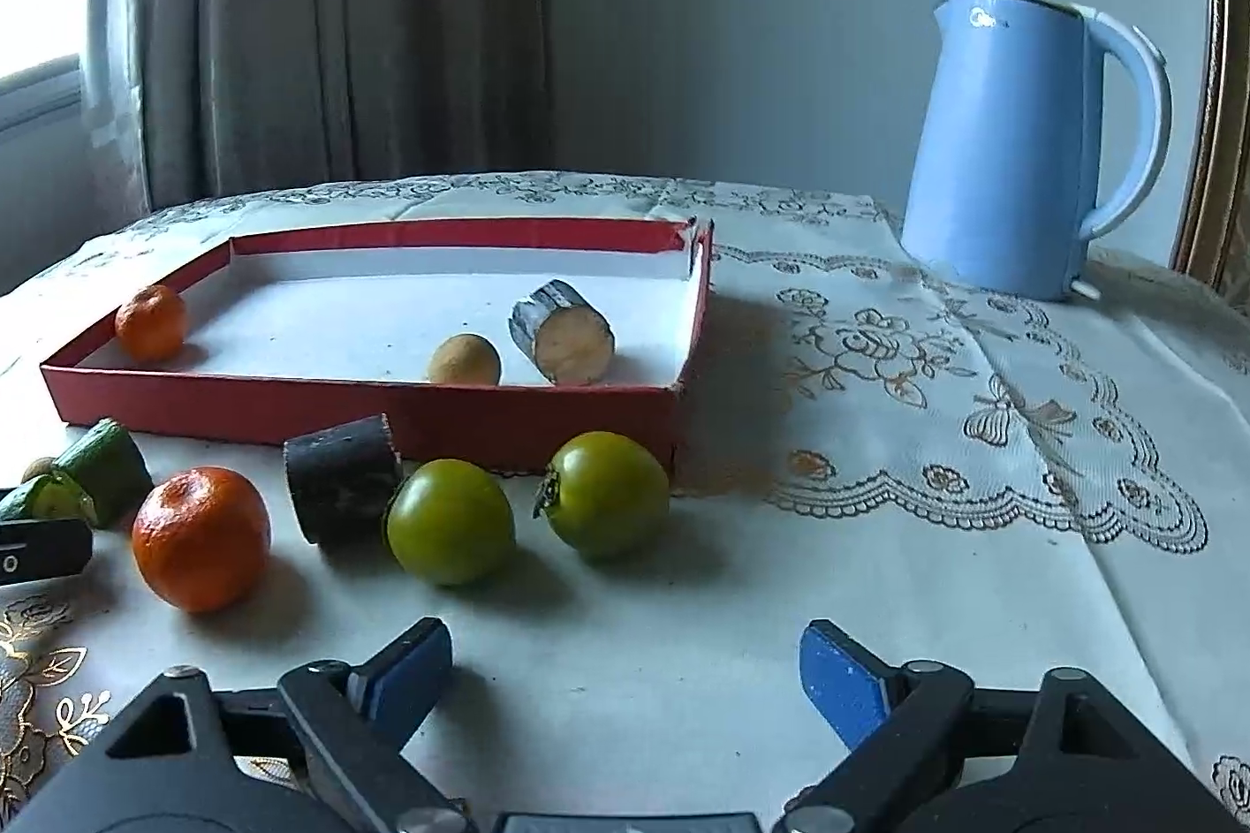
- true width of one of the tomatoes: 35 mm
- the tomatoes camera depth: 167 mm
